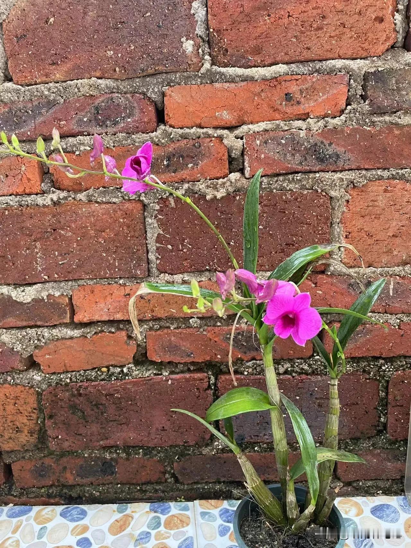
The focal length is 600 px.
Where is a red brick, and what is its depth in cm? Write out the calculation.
Location: (255, 100)
Endpoints: (166, 108), (347, 92)
Size in pixels = √((347 − 166)² + (108 − 92)²) = 182 px
True size ≈ 25.2 cm
Distance = focal length × true size / size in pixels = 600 × 25.2 / 182 = 83.1 cm
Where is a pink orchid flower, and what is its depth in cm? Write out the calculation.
Location: (264, 286)
Endpoints: (237, 278), (294, 294)
Size in pixels = √((294 − 237)² + (294 − 278)²) = 59 px
True size ≈ 6.0 cm
Distance = focal length × true size / size in pixels = 600 × 6.0 / 59 = 61.0 cm
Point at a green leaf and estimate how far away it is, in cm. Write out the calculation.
Location: (189, 294)
Endpoints: (142, 284), (255, 320)
Size in pixels = √((255 − 142)² + (320 − 284)²) = 119 px
True size ≈ 13.5 cm
Distance = focal length × true size / size in pixels = 600 × 13.5 / 119 = 68.1 cm
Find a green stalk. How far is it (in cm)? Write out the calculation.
Location: (279, 432)
Endpoints: (263, 335), (292, 521)
Size in pixels = √((292 − 263)² + (521 − 335)²) = 188 px
True size ≈ 22.5 cm
Distance = focal length × true size / size in pixels = 600 × 22.5 / 188 = 71.8 cm
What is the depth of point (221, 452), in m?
0.929
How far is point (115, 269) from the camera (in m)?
0.877
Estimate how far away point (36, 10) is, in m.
0.818
